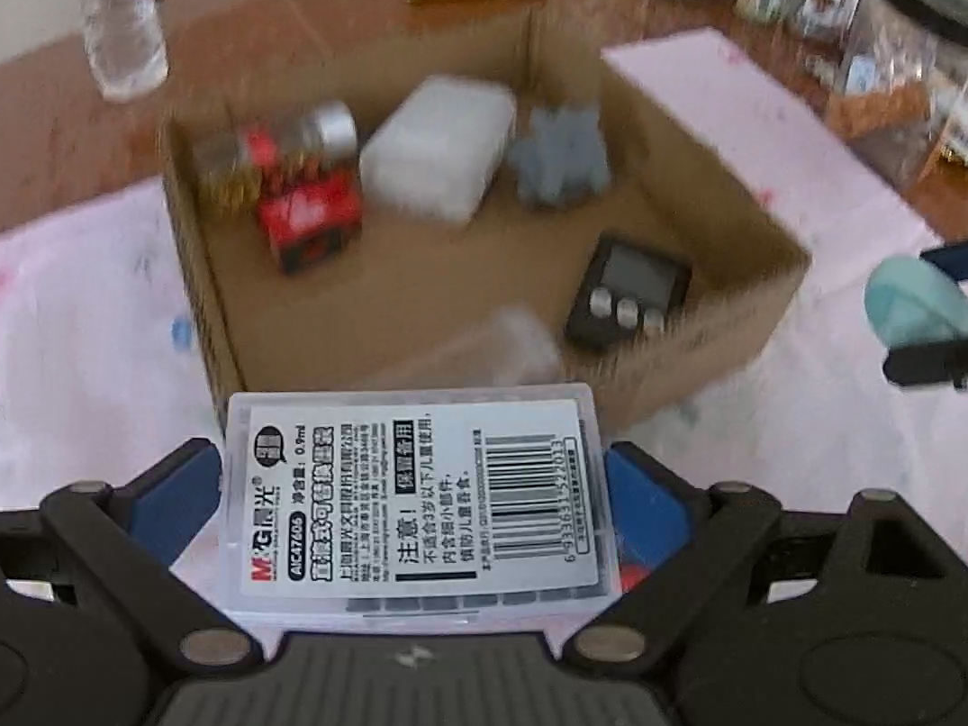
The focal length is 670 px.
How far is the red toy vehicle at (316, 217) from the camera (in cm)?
35.2
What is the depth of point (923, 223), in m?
0.373
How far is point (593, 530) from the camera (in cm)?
13.2
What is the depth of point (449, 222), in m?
0.363
